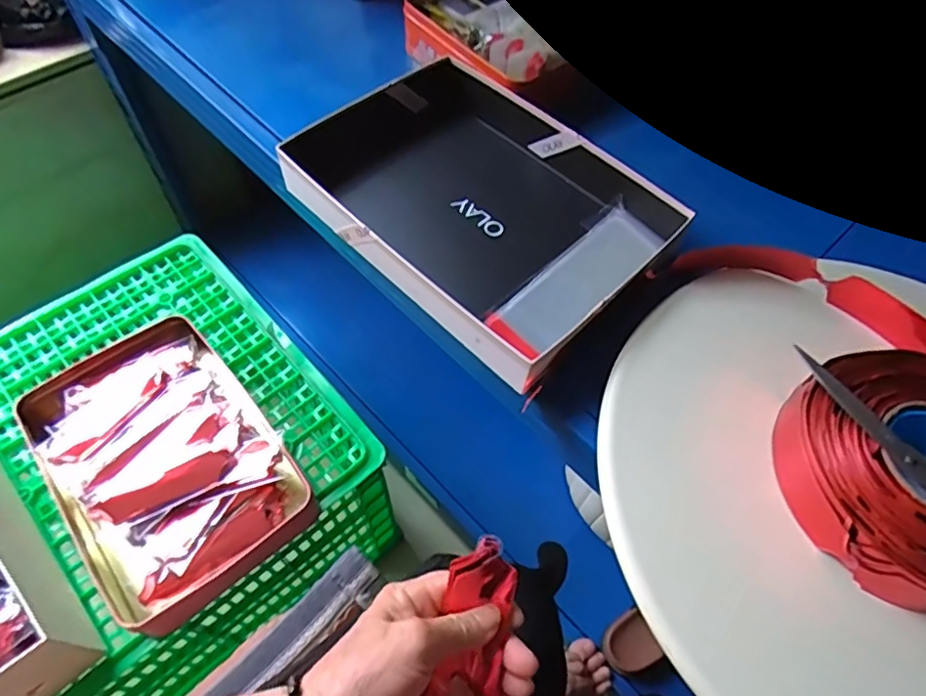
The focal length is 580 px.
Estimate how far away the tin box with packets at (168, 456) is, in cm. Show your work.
Opposite edges: (87, 357), (223, 592)
Actual span ≈ 29.5 cm
Apparent span = √((223 − 87)² + (592 − 357)²) = 272 px
Distance = focal length × actual span ÷ apparent span = 580 × 29.5 ÷ 272 = 62.9 cm
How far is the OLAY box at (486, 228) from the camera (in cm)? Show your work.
Opposite edges: (363, 95), (606, 306)
Actual span ≈ 29.6 cm
Apparent span = √((606 − 363)² + (306 − 95)²) = 322 px
Distance = focal length × actual span ÷ apparent span = 580 × 29.6 ÷ 322 = 53.3 cm
